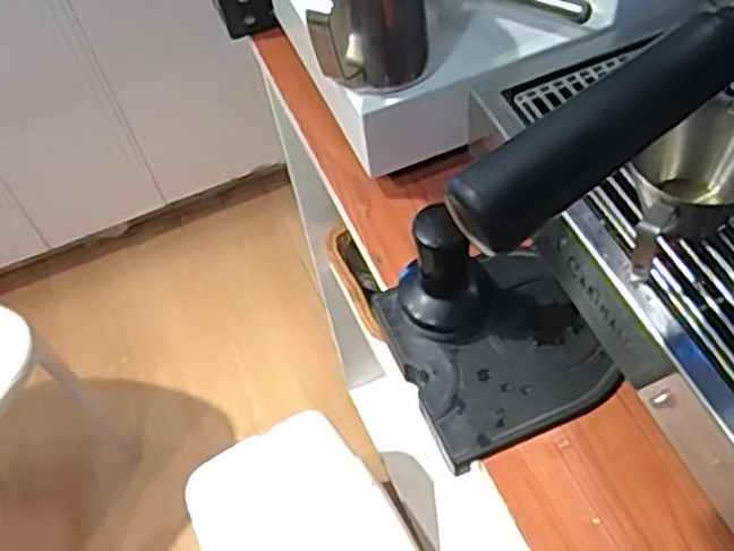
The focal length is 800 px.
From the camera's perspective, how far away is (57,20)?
1.417 m

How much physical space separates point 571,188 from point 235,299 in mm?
1437

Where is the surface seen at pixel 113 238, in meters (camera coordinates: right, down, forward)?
(-0.545, -0.079, 1.739)

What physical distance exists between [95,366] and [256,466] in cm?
61.0

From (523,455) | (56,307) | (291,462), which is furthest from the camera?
(56,307)

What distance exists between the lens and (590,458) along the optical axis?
44.1 cm

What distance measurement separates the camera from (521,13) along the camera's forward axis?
548mm

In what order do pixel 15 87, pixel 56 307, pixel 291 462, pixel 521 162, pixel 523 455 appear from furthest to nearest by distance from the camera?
pixel 56 307 → pixel 15 87 → pixel 291 462 → pixel 523 455 → pixel 521 162

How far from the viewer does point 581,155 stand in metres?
0.273

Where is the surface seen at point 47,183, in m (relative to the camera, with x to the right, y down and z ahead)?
(-0.635, -0.183, 1.608)

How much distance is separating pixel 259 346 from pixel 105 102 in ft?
1.842

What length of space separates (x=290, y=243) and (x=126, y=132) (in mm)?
399

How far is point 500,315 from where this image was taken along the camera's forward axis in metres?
0.495

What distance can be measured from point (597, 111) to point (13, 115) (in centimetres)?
145.7

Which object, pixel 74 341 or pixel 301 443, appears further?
pixel 74 341

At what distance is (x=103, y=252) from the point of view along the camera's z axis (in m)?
1.774

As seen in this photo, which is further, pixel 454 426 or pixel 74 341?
pixel 74 341

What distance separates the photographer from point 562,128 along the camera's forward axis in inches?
10.75

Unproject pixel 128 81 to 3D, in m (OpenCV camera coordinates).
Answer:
(-0.458, -0.374, 1.551)

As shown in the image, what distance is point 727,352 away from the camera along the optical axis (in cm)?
35.4

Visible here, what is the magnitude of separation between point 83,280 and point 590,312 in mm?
1428

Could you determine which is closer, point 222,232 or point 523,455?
point 523,455

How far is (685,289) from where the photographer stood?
369mm
